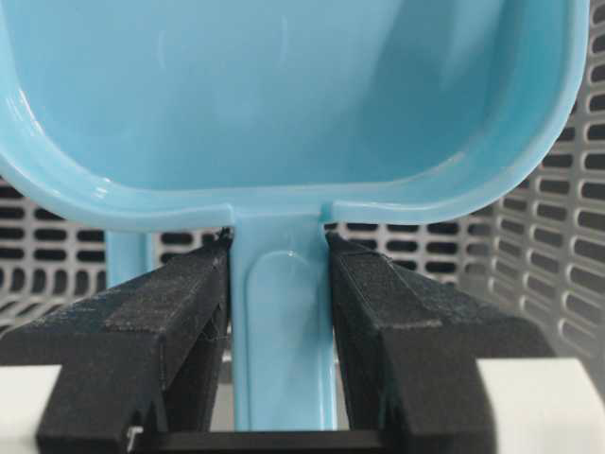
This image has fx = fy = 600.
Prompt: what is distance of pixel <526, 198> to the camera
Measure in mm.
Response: 373 mm

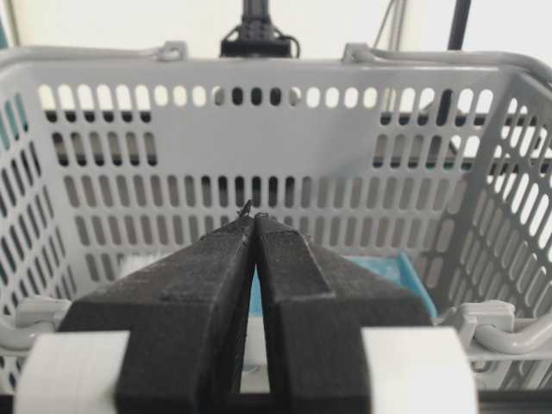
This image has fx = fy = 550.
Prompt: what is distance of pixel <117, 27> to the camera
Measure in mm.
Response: 1039 mm

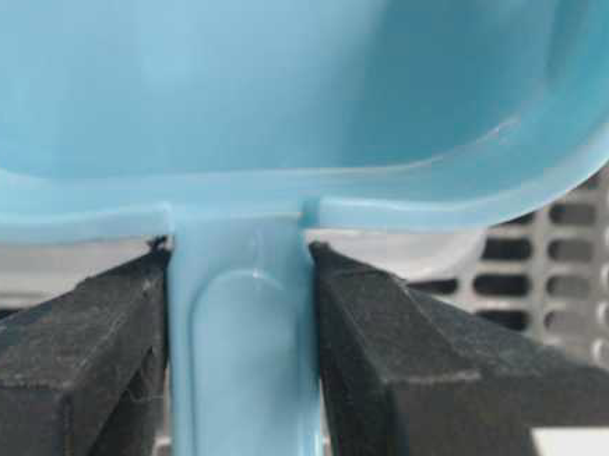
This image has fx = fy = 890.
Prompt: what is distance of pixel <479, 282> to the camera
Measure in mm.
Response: 353 mm

